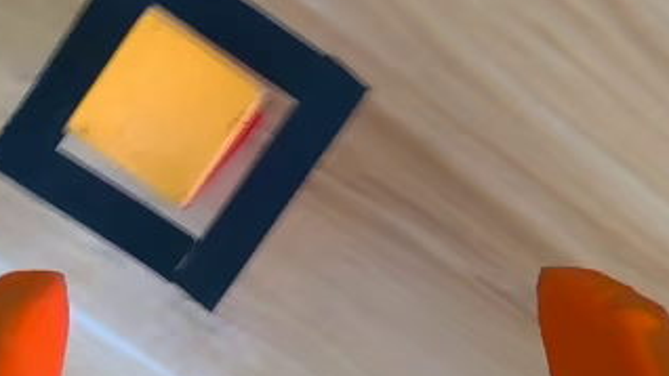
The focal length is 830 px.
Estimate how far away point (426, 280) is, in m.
0.314
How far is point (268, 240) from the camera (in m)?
0.310
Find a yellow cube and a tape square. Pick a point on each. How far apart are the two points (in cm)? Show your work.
Yellow cube: pixel (163, 108), depth ≈ 22.5 cm
Tape square: pixel (282, 200), depth ≈ 30.8 cm
Offset in the image plane ≈ 3.9 cm
Depth offset = 30.8 − 22.5 = 8.3 cm
Distance = √(offset in the image plane² + depth offset²) = √(3.9² + 8.3²) = 9.2 cm
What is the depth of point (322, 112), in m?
0.304
